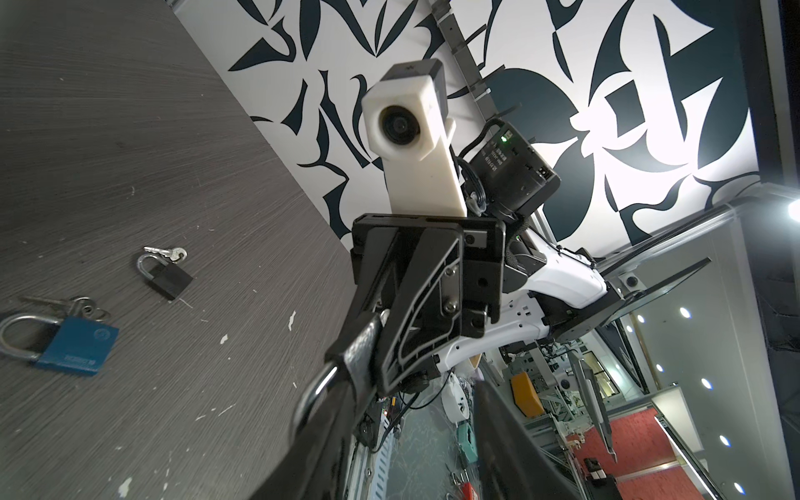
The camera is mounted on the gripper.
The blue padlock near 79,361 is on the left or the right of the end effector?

I'd say left.

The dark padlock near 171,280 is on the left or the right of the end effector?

I'd say left.

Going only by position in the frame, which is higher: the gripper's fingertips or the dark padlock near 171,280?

The dark padlock near 171,280 is higher in the frame.

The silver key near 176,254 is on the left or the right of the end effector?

I'd say left.

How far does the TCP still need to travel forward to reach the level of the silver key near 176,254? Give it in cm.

Estimated 22.8 cm.

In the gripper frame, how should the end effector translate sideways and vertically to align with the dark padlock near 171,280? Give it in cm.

The gripper should go 25.7 cm to the left and 8.6 cm down.

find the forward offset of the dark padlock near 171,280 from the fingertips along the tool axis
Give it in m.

Roughly 0.195 m.

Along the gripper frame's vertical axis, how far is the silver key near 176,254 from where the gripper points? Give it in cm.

The TCP, moving up or down in gripper coordinates to center on the silver key near 176,254, needs to go 7.4 cm down.

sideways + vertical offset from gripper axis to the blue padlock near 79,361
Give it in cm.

To line the gripper up with the blue padlock near 79,361 in its own frame, it should move 25.5 cm to the left and 8.9 cm down.

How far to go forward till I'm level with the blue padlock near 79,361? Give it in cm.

About 9.6 cm, forward only.

